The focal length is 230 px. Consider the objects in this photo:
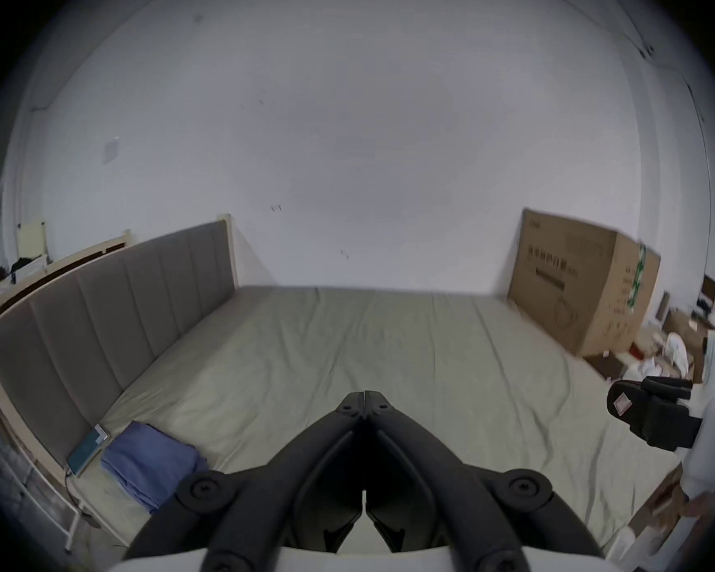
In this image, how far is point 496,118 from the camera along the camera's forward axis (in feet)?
2.698

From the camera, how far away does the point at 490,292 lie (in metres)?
1.154

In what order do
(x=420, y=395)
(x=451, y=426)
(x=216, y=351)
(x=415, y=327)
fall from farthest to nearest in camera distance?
1. (x=415, y=327)
2. (x=216, y=351)
3. (x=420, y=395)
4. (x=451, y=426)

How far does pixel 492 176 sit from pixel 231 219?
1.313 m

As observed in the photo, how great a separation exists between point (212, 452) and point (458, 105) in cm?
148.7

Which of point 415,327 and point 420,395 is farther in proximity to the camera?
point 415,327

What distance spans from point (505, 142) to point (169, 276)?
5.069ft

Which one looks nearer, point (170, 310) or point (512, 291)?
point (170, 310)

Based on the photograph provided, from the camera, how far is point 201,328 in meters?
0.735

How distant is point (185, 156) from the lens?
3.000 ft

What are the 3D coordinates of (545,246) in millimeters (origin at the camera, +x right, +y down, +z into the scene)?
(867, -195, 839)

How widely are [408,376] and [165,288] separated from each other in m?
0.810

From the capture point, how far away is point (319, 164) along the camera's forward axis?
3.158 feet

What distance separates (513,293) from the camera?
1092mm

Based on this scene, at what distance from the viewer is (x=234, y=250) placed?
110.5 cm

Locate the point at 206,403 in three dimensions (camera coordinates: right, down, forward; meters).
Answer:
(-0.358, 0.270, 0.427)

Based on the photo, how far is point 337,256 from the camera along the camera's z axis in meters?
1.112

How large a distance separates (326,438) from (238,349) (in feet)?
2.250

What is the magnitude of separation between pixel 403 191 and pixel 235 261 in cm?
90.9

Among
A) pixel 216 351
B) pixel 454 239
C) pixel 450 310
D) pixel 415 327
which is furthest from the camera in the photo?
pixel 454 239

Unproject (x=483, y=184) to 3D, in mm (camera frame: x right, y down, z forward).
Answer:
(606, -499, 961)

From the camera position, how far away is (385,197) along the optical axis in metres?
1.011

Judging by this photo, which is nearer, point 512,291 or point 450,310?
point 450,310
